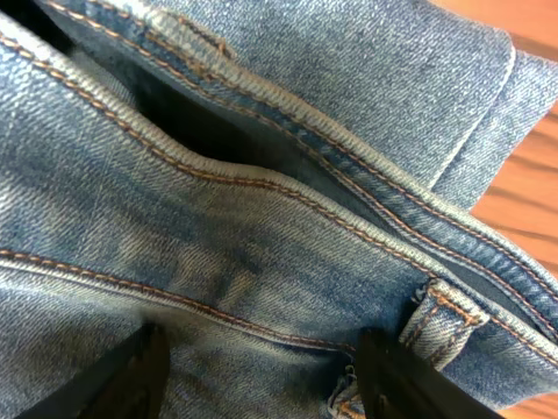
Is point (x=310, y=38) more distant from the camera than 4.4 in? No
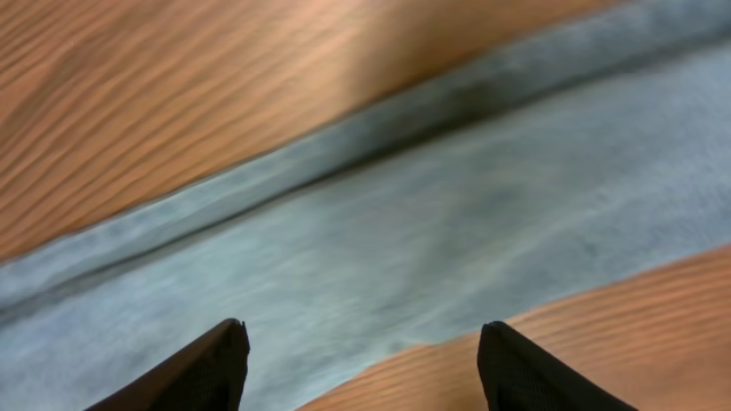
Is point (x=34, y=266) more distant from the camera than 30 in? No
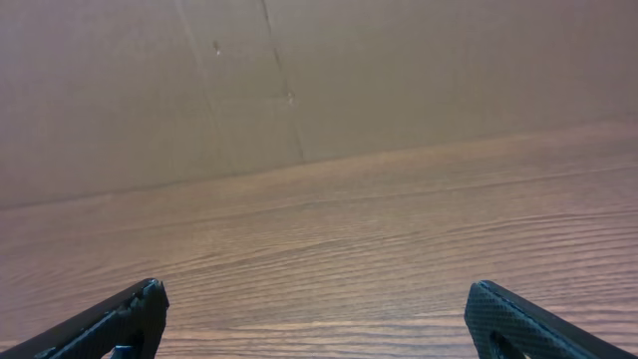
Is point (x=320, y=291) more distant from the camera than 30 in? No
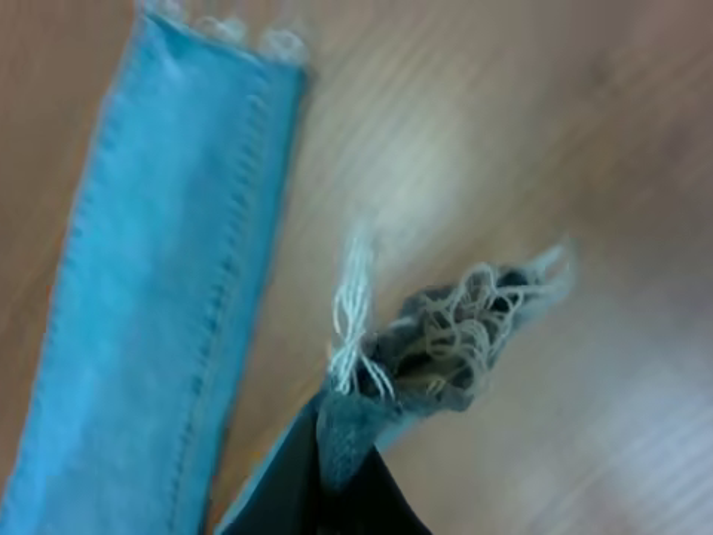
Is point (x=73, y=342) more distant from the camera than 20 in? No
